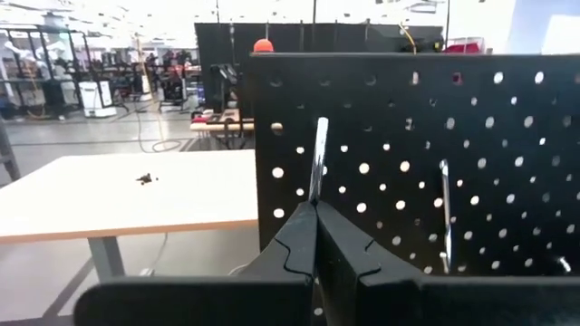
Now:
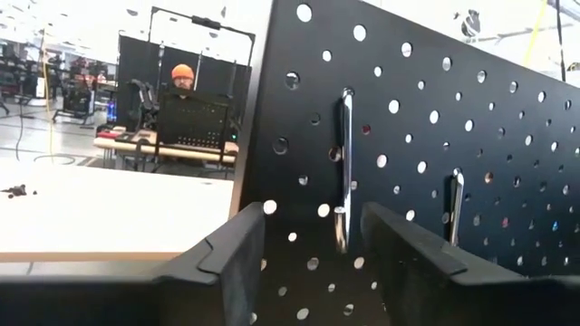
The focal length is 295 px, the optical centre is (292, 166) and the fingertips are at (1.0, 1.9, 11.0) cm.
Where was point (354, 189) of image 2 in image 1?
[343, 192]
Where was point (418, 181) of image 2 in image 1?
[403, 177]
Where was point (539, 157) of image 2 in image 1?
[546, 134]
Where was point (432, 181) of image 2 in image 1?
[419, 174]
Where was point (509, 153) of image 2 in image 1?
[504, 138]
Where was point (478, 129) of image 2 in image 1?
[462, 123]
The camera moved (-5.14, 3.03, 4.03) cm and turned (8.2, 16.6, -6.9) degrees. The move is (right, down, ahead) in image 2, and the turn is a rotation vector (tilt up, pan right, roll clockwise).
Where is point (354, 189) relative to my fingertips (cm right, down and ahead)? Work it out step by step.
In image 1: (343, 192)
Lens distortion: small
Without the rotation = (343, 192) rotated by (-8.2, -16.6, 6.9) degrees = (251, 236)
Disparity in x = 251 - 354 = -103 px
Pixels from centre = 251 - 292 = -41 px
Depth = (focal length * move right - pixels from centre * move ahead) / disparity = (295 * (-5.14) - (-41) * 4.03) / (-103) = (-1516.3 - (-165.23)) / (-103) = -1351.07 / (-103) = 13.1 cm
Right of the camera = (x - centre x) * depth / focal length = (354 - 292) * 13.1 / 295 = 2.8 cm
Down from the camera = (y - centre y) * depth / focal length = (189 - 166) * 13.1 / 295 = 1.0 cm
From the fingertips = (right, down, depth) - fingertips = (2.8, 1.0, 13.1) - (1.0, 1.9, 11.0) = (1.8, -0.9, 2.1) cm
Would closing now pinch that exact spot? no
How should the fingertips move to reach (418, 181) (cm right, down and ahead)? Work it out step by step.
In image 1: (403, 177)
Lens distortion: small
Without the rotation = (403, 177) rotated by (-8.2, -16.6, 6.9) degrees = (309, 226)
Disparity in x = 309 - 418 = -109 px
Pixels from centre = 309 - 292 = 17 px
Depth = (focal length * move right - pixels from centre * move ahead) / disparity = (295 * (-5.14) - 17 * 4.03) / (-109) = (-1516.3 - 68.51) / (-109) = -1584.81 / (-109) = 14.5 cm
Right of the camera = (x - centre x) * depth / focal length = (418 - 292) * 14.5 / 295 = 6.2 cm
Down from the camera = (y - centre y) * depth / focal length = (181 - 166) * 14.5 / 295 = 0.7 cm
From the fingertips = (right, down, depth) - fingertips = (6.2, 0.7, 14.5) - (1.0, 1.9, 11.0) = (5.2, -1.2, 3.5) cm
Would closing now pinch that exact spot? no
